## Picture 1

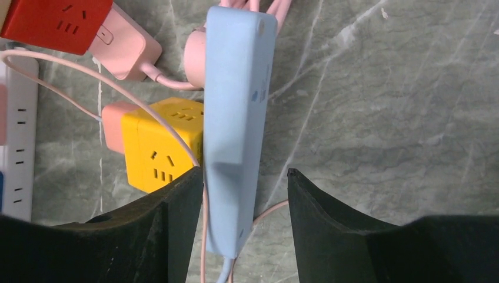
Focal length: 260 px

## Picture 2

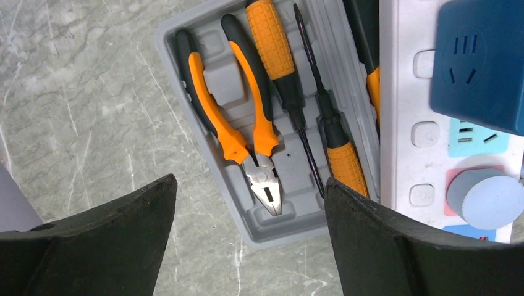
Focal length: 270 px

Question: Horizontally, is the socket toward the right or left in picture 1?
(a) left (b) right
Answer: (a)

